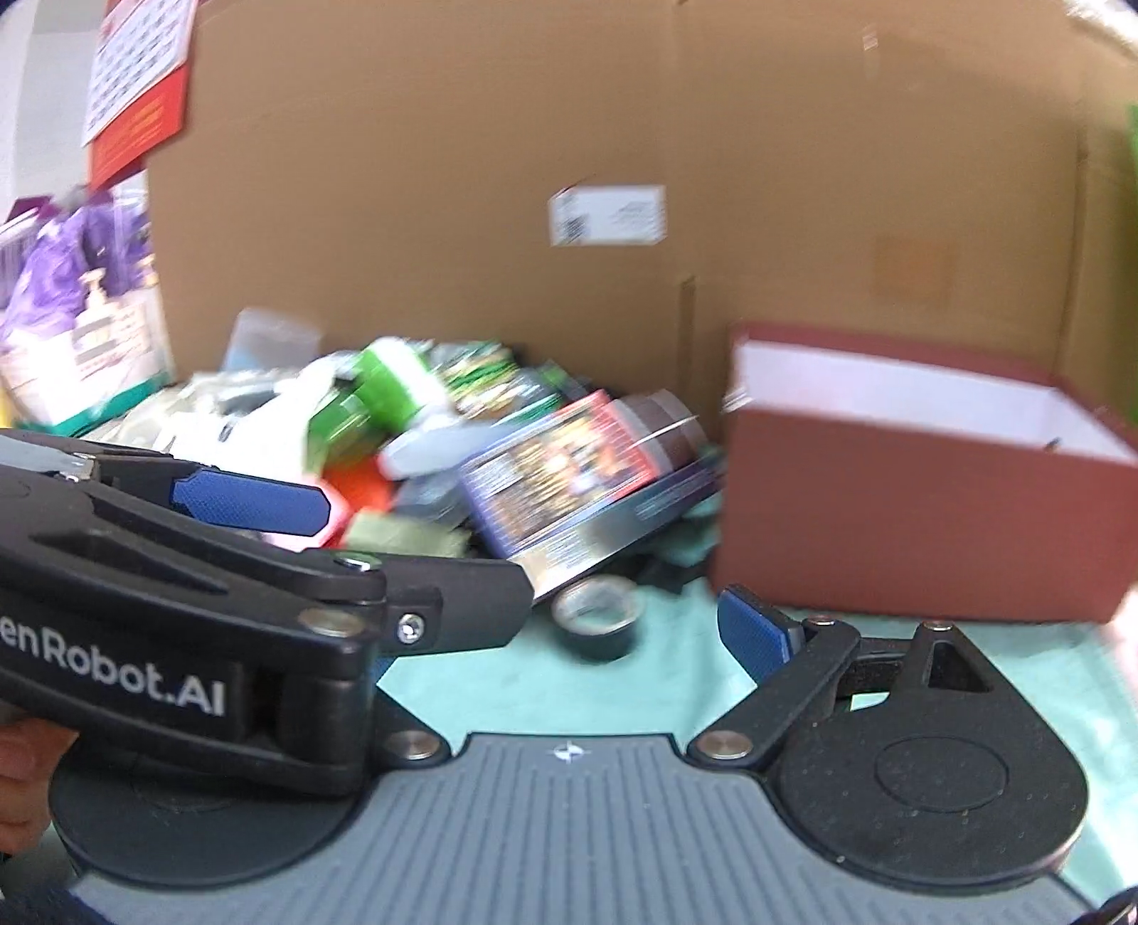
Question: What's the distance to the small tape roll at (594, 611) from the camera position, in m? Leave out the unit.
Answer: 0.229

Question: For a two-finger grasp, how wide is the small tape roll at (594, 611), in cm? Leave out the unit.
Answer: 3.7

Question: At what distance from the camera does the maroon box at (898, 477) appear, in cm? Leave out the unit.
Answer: 19.9

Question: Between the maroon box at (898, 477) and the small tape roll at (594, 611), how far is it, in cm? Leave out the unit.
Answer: 14.7

